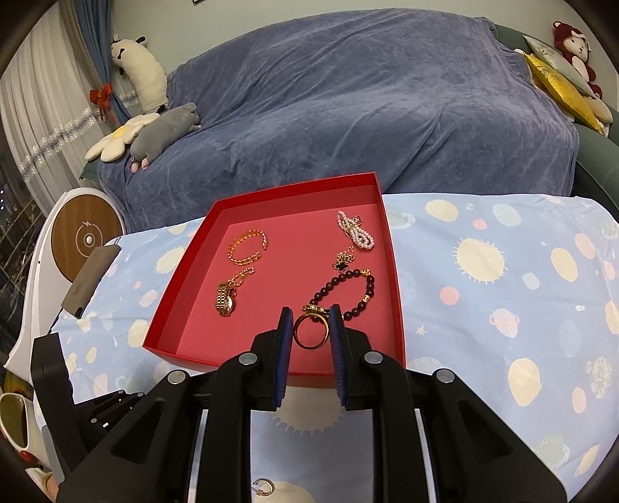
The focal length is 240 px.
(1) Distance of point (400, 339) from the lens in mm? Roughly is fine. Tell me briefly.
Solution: Point (400, 339) lies at roughly 144 millimeters from the camera.
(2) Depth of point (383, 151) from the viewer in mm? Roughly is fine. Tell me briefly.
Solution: From the lens, point (383, 151) is about 642 millimeters away.
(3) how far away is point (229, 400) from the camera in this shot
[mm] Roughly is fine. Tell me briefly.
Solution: From where the picture was taken, point (229, 400) is about 57 millimeters away.
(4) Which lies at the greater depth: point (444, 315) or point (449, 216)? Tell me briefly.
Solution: Of the pair point (444, 315) and point (449, 216), the one farther out is point (449, 216).
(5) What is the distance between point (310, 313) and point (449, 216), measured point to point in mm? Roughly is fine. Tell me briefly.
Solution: Point (310, 313) and point (449, 216) sit about 215 millimeters from each other.
